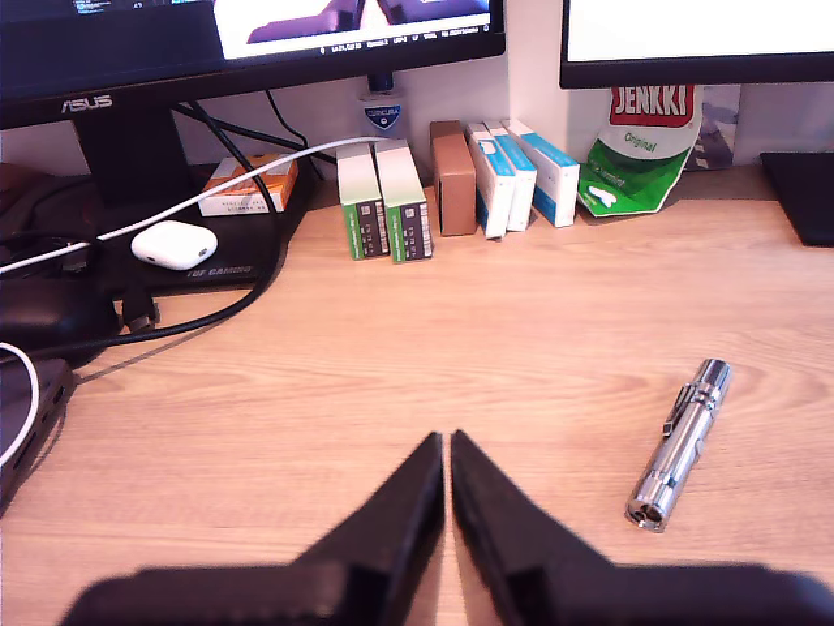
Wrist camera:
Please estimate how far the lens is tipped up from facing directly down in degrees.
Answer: 57
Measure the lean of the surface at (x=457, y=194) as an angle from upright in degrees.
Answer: 0
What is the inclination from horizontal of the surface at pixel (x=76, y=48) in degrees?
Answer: 89
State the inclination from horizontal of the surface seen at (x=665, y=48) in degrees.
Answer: 85
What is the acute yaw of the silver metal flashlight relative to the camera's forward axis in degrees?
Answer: 40
